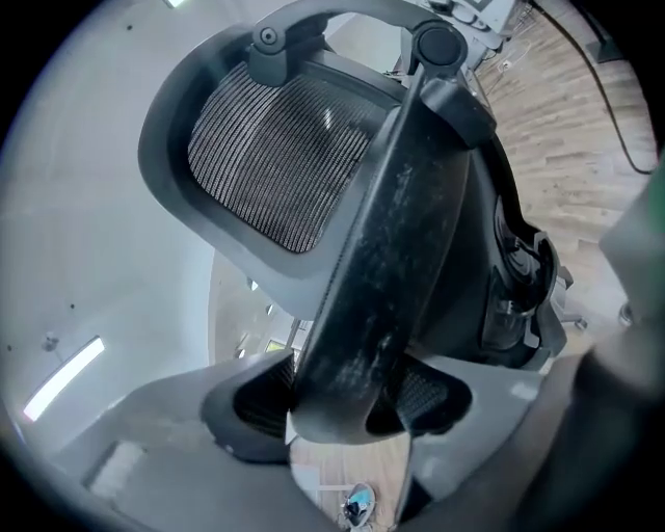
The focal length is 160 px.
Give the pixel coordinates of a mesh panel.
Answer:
(275, 156)

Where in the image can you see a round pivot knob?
[437, 43]

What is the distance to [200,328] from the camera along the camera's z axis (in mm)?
1705

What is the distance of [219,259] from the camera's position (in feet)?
5.415
